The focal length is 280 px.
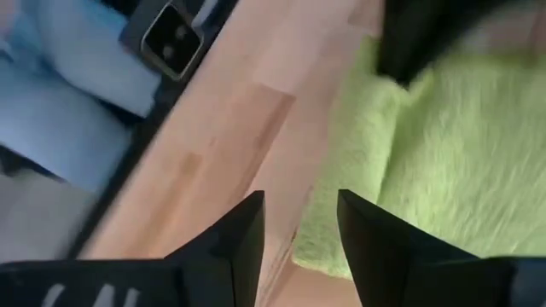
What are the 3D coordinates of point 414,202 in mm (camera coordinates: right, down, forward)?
(78, 27, 153)

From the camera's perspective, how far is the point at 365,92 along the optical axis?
15.8 centimetres

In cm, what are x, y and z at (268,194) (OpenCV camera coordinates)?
(-0.4, 2.5, 17.9)

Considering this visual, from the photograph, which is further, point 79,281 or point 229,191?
point 229,191

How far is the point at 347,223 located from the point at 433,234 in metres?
0.087

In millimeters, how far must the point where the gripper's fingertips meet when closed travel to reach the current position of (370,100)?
81

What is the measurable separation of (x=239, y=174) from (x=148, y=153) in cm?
7.9

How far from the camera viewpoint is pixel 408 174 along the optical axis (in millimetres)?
158

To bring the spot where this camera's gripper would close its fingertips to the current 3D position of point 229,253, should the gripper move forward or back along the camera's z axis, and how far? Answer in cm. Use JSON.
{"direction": "back", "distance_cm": 4.9}

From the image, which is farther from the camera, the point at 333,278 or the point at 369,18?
the point at 369,18

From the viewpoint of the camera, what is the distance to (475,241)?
142 mm

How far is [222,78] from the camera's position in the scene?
0.715ft

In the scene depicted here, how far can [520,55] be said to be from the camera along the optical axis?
0.157 meters

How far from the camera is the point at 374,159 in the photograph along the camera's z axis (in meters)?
0.145

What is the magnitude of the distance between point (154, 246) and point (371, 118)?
6.42 inches

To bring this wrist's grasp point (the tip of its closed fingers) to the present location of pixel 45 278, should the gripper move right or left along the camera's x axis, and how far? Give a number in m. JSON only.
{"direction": "left", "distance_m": 0.040}

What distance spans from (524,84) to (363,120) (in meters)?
0.095

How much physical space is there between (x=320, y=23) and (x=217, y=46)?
8.5 centimetres

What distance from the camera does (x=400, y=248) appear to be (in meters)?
0.062

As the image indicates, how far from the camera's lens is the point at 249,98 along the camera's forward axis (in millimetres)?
206

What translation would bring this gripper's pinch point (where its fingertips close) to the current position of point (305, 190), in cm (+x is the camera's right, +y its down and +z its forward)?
(1.0, 0.4, 6.5)

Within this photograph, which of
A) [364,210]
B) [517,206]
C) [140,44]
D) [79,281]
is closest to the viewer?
[79,281]

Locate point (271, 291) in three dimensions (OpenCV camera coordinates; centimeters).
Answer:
(-0.1, 8.1, 16.3)

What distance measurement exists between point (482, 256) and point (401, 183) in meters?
0.052

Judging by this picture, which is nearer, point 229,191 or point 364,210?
point 364,210

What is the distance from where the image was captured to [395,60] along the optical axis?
16.2 cm

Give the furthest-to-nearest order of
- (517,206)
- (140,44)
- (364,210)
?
(140,44) > (517,206) > (364,210)
